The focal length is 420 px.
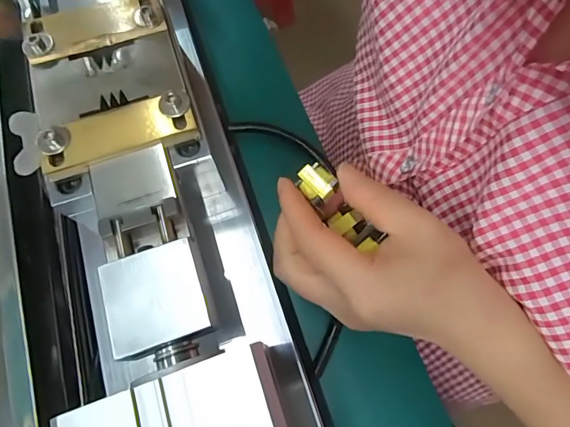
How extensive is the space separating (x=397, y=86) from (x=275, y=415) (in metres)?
0.193

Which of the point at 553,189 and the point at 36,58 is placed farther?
the point at 36,58

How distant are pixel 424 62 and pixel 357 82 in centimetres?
6.9

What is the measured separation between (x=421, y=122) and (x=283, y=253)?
11.2 cm

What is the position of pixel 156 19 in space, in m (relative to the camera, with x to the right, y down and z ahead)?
(-0.072, -0.109, 0.231)

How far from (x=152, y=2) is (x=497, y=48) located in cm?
18.7

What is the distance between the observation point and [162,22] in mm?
232

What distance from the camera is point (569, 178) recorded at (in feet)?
0.606

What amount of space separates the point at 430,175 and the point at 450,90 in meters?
0.052

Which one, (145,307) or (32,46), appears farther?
(32,46)

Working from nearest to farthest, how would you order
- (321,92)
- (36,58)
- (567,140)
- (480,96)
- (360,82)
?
(567,140) < (480,96) < (36,58) < (360,82) < (321,92)

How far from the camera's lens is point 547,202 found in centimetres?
19.5

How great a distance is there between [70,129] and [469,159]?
210mm

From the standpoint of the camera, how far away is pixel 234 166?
0.296m

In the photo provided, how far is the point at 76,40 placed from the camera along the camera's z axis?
0.228m

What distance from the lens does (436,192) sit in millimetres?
249

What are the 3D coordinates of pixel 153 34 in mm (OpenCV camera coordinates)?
(-74, -101, 231)

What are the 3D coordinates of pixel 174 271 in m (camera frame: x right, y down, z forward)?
(-0.047, 0.025, 0.184)

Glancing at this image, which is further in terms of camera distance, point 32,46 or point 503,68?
point 32,46

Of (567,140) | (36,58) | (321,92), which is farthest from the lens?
(321,92)

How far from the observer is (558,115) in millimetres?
174

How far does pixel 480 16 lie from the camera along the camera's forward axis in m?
0.188

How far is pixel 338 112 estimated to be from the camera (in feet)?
1.395
